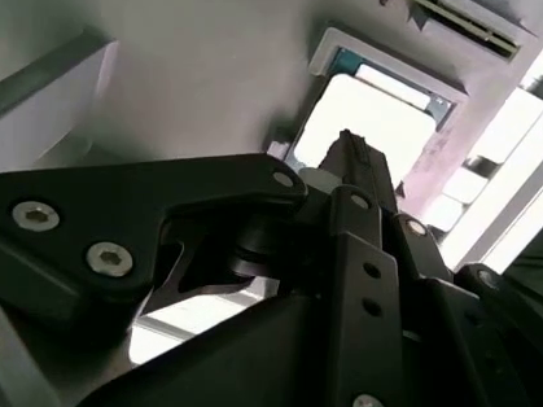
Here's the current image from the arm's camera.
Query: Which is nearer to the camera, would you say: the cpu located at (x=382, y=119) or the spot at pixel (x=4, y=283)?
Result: spot at pixel (x=4, y=283)
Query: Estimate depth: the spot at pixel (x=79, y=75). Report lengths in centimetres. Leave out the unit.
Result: 18.0
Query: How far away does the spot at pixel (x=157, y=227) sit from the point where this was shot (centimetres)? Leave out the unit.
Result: 8.8
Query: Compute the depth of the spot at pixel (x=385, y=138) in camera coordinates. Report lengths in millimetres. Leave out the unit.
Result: 187
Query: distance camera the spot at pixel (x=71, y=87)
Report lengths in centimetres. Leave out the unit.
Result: 17.6
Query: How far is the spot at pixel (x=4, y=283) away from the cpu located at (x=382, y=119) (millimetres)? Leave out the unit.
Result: 139
